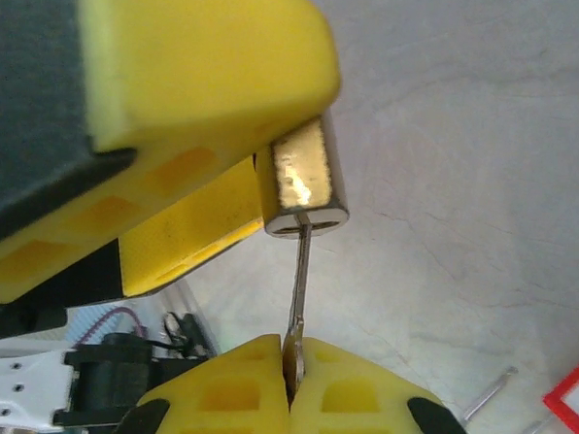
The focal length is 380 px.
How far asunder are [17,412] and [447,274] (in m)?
0.349

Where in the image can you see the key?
(300, 261)

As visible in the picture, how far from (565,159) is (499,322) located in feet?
0.342

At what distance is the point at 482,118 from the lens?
27.3 cm

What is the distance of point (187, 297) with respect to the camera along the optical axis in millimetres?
526

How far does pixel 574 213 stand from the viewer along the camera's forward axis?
0.217 m

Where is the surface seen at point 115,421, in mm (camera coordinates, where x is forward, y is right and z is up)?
(324, -150, -177)

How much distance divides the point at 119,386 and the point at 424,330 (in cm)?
26.6

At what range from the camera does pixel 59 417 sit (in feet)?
1.013

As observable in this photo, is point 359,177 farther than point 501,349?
Yes

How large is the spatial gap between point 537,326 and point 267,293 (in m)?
0.245

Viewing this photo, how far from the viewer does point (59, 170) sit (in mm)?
34

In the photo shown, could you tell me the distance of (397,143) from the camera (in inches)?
12.77

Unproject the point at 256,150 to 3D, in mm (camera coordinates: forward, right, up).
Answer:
(61, -5, 11)

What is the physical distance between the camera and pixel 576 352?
200mm

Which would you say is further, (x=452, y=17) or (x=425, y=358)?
(x=452, y=17)

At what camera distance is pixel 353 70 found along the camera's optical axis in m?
0.392

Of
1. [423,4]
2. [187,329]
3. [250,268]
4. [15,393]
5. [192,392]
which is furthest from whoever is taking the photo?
[187,329]
